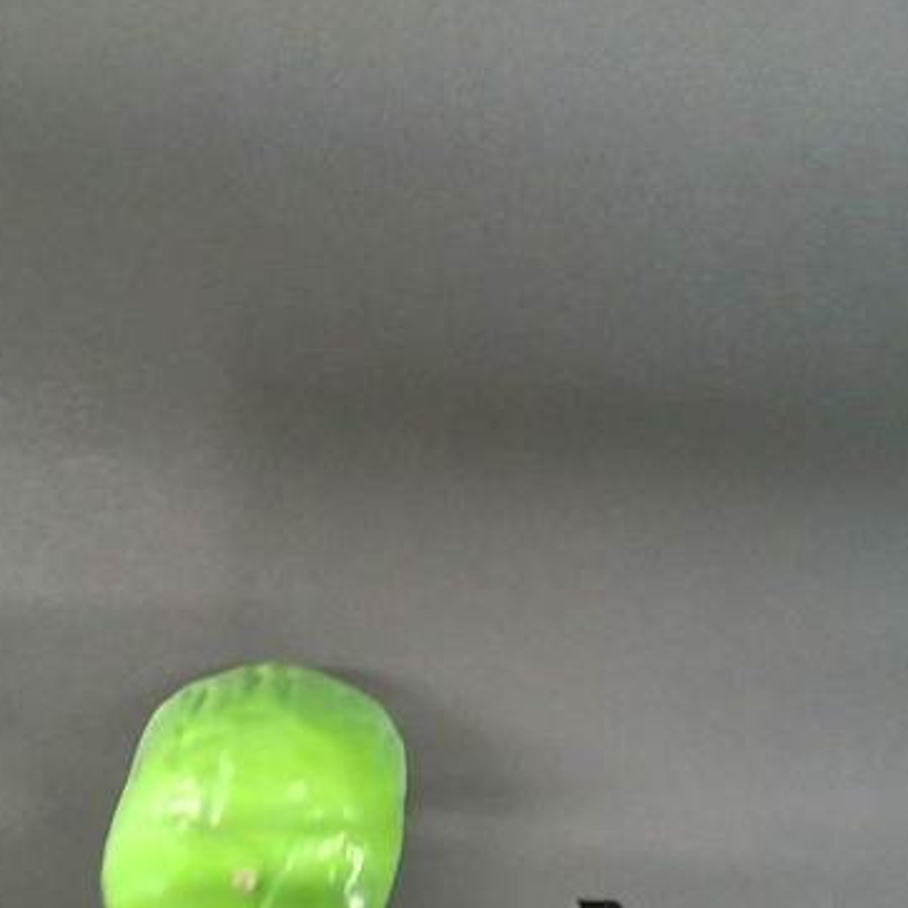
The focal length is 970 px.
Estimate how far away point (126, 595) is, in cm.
26.1
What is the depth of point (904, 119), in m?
0.25
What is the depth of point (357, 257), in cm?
25.4
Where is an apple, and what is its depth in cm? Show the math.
Location: (257, 836)
Endpoints: (123, 792), (392, 882)
Size in pixels = √((392 − 123)² + (882 − 792)²) = 284 px
Real size ≈ 6.1 cm
Distance from the camera = focal length × real size ÷ size in pixels = 970 × 6.1 ÷ 284 = 20.8 cm
